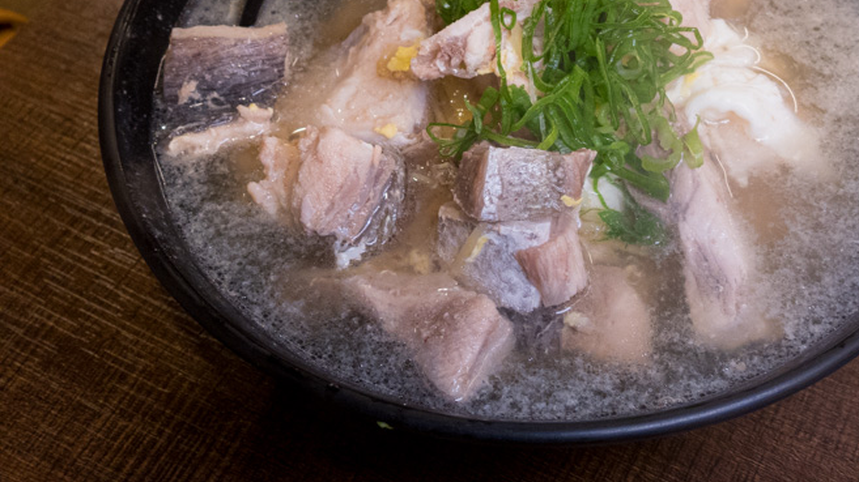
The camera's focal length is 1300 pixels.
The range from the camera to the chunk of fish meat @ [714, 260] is 28.6 cm.
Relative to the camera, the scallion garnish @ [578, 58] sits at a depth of 29.7 cm.
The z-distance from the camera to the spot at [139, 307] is 30.3 cm.
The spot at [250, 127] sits 30.7 cm from the camera.
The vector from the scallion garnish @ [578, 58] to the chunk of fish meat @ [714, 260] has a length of 5.5 cm.
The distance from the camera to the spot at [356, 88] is 30.8 cm.
